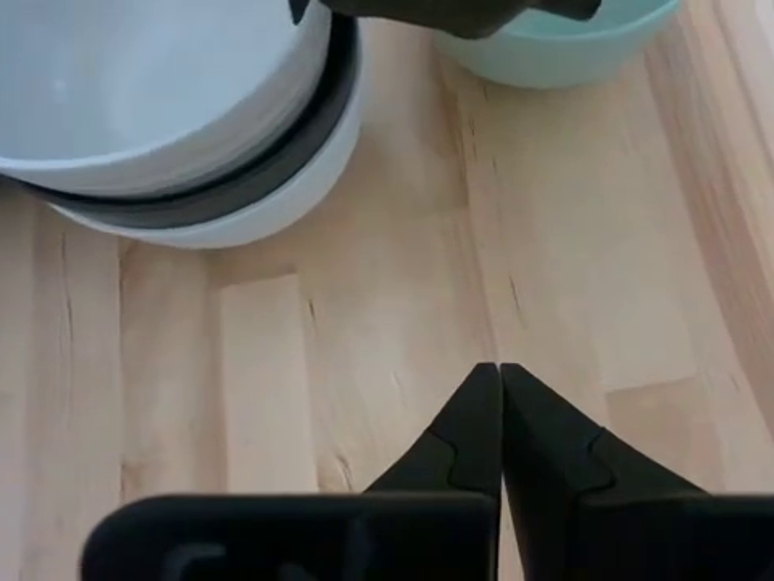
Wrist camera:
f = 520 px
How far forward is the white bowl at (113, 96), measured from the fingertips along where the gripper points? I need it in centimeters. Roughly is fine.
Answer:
About 14 cm.
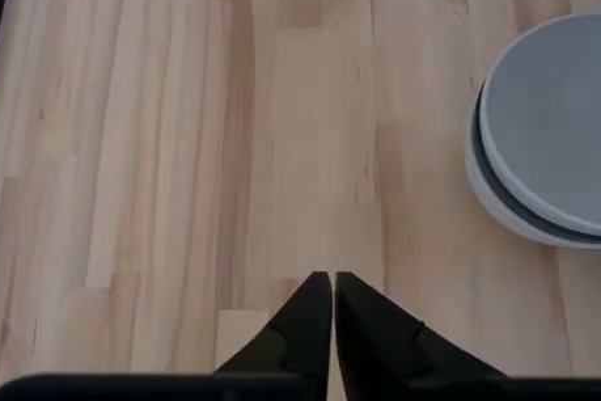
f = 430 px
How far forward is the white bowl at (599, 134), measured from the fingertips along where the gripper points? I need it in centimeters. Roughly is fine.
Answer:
About 20 cm.
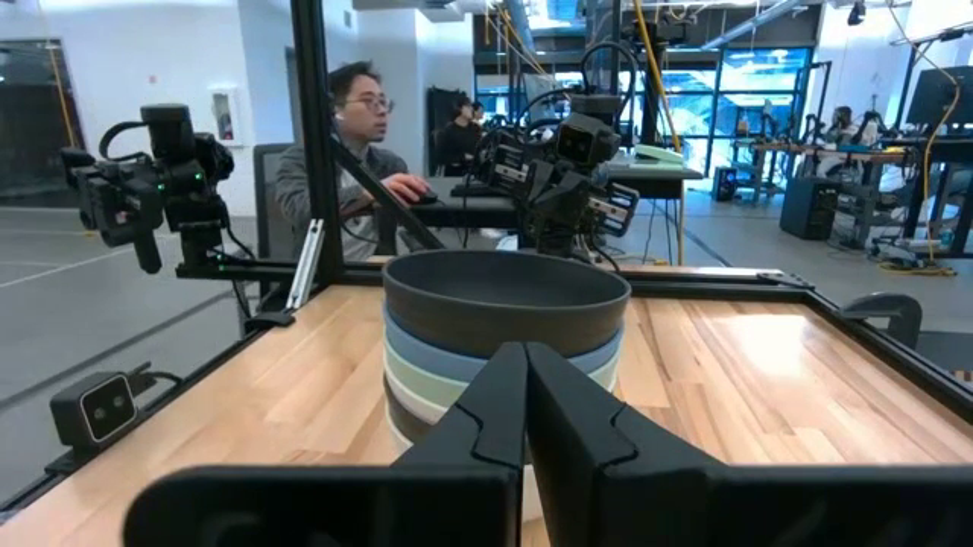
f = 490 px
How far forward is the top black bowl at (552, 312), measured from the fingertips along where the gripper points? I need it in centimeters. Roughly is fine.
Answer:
About 14 cm.
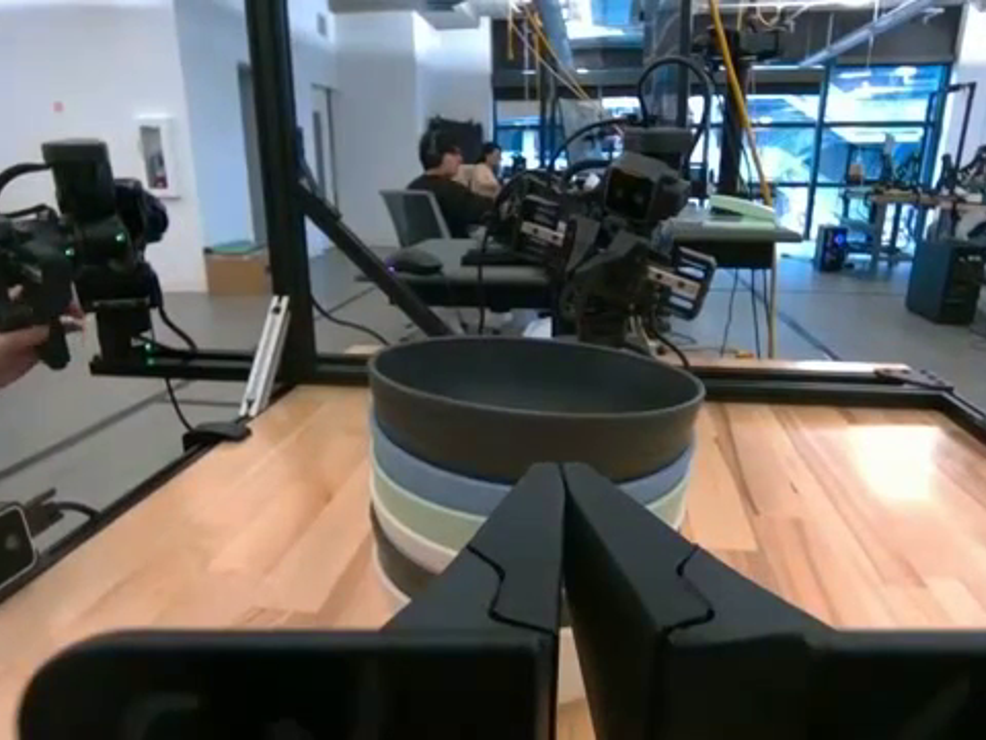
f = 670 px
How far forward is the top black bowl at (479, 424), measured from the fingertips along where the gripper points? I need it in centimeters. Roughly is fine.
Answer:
About 13 cm.
